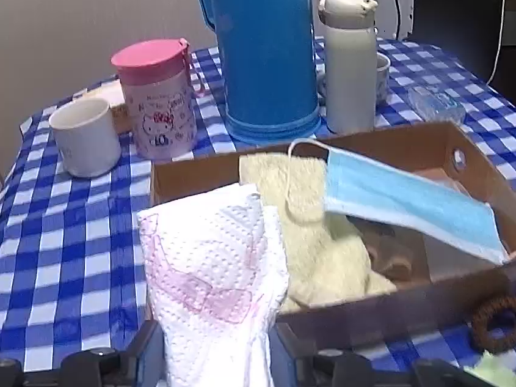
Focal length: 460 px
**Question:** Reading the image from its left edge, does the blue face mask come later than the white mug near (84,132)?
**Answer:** Yes.

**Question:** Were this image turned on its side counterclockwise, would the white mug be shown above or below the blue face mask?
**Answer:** Below.

